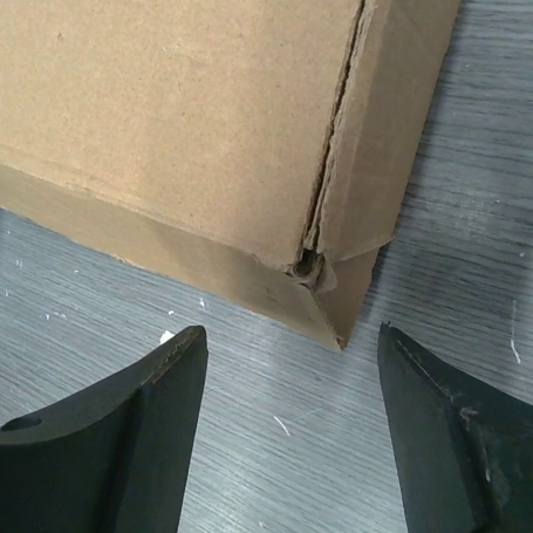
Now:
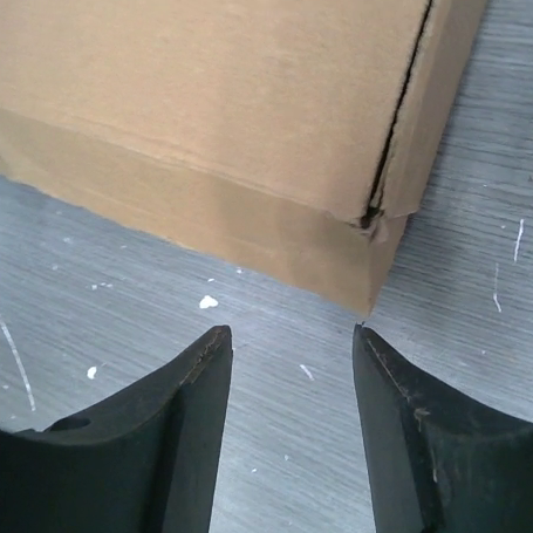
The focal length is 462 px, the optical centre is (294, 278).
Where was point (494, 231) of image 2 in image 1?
[511, 259]
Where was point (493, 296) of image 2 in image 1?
[510, 343]
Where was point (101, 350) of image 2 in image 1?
[57, 388]
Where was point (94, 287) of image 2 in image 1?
[47, 317]
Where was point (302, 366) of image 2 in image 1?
[277, 418]
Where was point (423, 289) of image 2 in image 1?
[420, 332]
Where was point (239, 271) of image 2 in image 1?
[201, 303]
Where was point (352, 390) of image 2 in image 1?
[335, 450]
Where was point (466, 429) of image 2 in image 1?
on the gripper
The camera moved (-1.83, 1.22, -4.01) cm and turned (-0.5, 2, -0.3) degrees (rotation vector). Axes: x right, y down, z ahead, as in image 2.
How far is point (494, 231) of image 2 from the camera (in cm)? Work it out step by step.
Match in image 1: (511, 259)
Lens distortion: small
With the camera's turn undone = (511, 259) rotated by (0.5, -2, 0.3) degrees = (492, 256)
Parallax in y = 256 - 231 = 25 px
Pixels from centre = 256 - 278 = -22 px
Depth = (focal length · move down - pixels from centre · move ahead) / parallax = (462 · 1.22 - (-22) · (-4.01)) / 25 = (563.64 - 88.22) / 25 = 475.42 / 25 = 19.0 cm
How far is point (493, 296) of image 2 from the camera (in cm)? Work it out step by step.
Match in image 1: (510, 343)
Lens distortion: small
With the camera's turn undone = (510, 343) rotated by (0.5, -2, 0.3) degrees = (490, 339)
Parallax in y = 339 - 296 = 43 px
Pixels from centre = 339 - 278 = 61 px
Depth = (focal length · move down - pixels from centre · move ahead) / parallax = (462 · 1.22 - 61 · (-4.01)) / 43 = (563.64 - (-244.61)) / 43 = 808.25 / 43 = 18.8 cm
